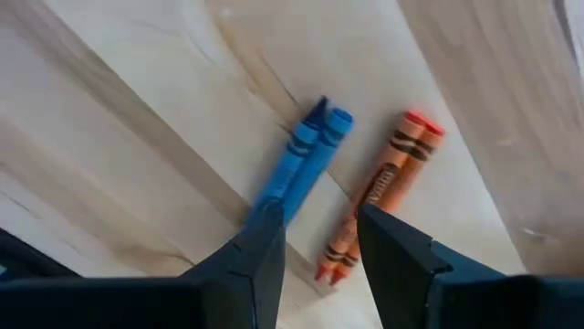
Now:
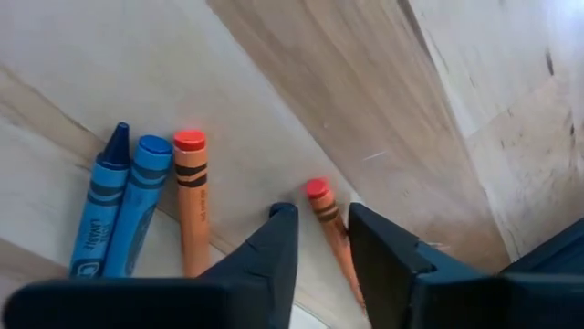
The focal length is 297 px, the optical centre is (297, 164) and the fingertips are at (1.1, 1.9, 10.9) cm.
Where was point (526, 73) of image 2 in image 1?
out of view
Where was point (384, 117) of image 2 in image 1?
[520, 108]
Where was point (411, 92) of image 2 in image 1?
[549, 88]
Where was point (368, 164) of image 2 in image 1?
[496, 148]
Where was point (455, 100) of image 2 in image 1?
out of view
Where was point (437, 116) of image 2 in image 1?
[571, 112]
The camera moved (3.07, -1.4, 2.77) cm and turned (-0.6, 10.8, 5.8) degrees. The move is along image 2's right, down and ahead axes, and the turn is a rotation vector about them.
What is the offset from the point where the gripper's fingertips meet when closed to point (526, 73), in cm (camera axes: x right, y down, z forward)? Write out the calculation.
Match in image 1: out of view, so can't triangulate
Estimated depth: about 9.9 cm
Right of the camera: about 7.8 cm
Down from the camera: about -3.1 cm
From the fingertips = (right, down, depth) - fingertips = (7.8, -3.1, 9.9) - (1.1, 1.9, 10.9) = (6.7, -5.0, -1.0) cm
Would closing now pinch that exact spot? no
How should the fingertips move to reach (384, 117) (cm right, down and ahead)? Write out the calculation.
Match in image 1: (520, 108)
Lens distortion: small
With the camera's turn undone = (520, 108) rotated by (0.6, -10.8, -5.8) degrees = (437, 94)
Disparity in x = 437 - 384 = 53 px
Pixels from centre = 437 - 297 = 140 px
Depth = (focal length * move right - pixels from centre * move ahead) / disparity = (297 * 3.07 - 140 * 2.77) / 53 = (911.79 - 387.8) / 53 = 523.99 / 53 = 9.9 cm
Right of the camera = (x - centre x) * depth / focal length = (384 - 297) * 9.9 / 297 = 2.9 cm
Down from the camera = (y - centre y) * depth / focal length = (117 - 164) * 9.9 / 297 = -1.6 cm
From the fingertips = (right, down, depth) - fingertips = (2.9, -1.6, 9.9) - (1.1, 1.9, 10.9) = (1.8, -3.5, -1.0) cm
Would closing now pinch that exact spot? no
